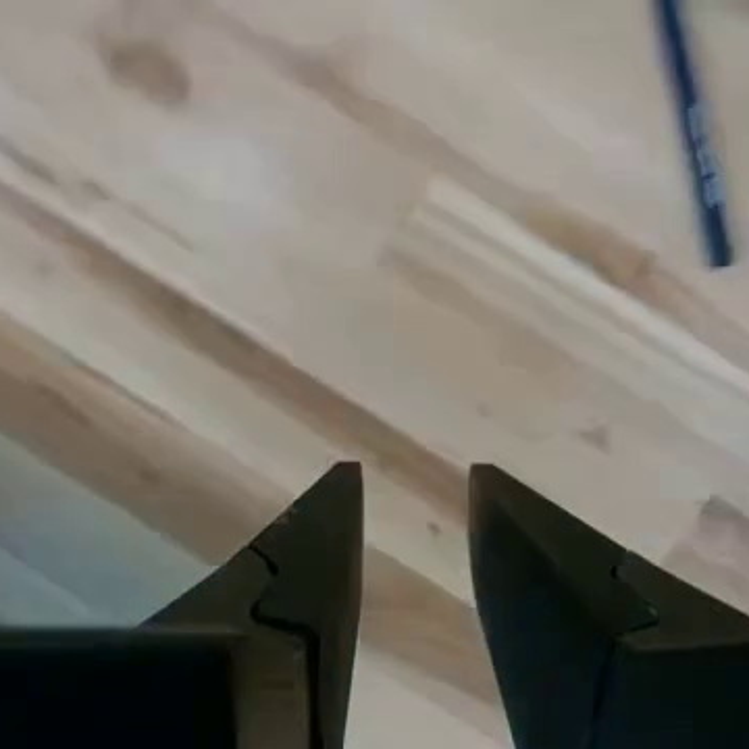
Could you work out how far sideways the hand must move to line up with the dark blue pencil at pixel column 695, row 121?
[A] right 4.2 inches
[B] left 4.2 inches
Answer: A
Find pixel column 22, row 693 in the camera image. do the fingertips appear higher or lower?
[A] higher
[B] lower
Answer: A
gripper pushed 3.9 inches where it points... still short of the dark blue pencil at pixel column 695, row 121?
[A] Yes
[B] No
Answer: A
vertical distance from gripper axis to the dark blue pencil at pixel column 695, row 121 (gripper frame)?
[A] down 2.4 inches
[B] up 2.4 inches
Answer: B
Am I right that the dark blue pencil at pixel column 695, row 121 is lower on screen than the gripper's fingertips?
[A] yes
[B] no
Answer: B
